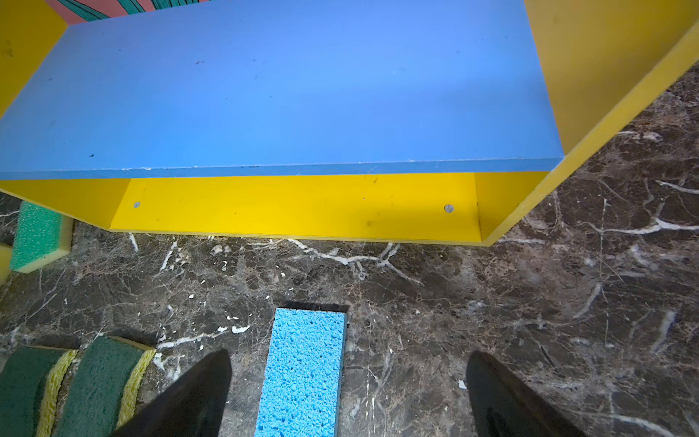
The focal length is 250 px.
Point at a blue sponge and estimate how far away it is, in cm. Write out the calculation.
Location: (299, 399)
Edge pixels: (265, 371), (340, 378)
Size in the image = √((340 − 265)² + (378 − 371)²) = 75 px
True size ≈ 7.5 cm
Depth = focal length × true size / size in the image = 250 × 7.5 / 75 = 25.0 cm
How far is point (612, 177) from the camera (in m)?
0.265
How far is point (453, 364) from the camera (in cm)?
23.0
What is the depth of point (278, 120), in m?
0.180
